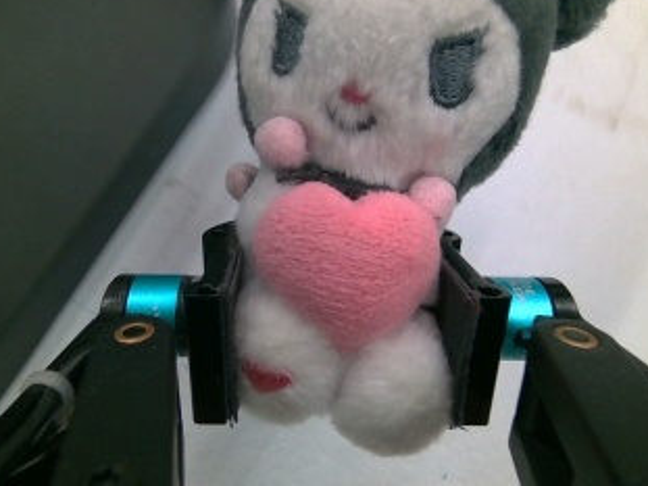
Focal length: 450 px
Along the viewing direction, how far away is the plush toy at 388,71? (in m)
About 0.076 m from the camera.

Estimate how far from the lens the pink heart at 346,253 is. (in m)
About 0.075 m.

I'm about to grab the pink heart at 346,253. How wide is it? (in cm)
That'd be about 3.1 cm.

